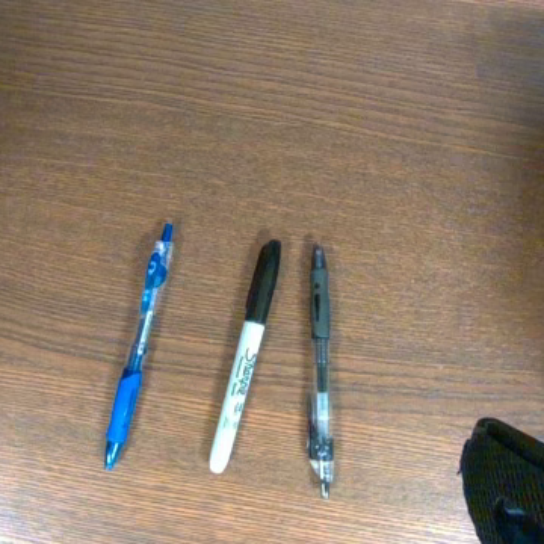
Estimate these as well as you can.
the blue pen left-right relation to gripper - Left
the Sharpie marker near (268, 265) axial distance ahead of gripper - 190 mm
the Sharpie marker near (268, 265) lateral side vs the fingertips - Right
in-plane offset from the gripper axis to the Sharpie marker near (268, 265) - 20 mm to the right / 50 mm down
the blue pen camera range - 277 mm
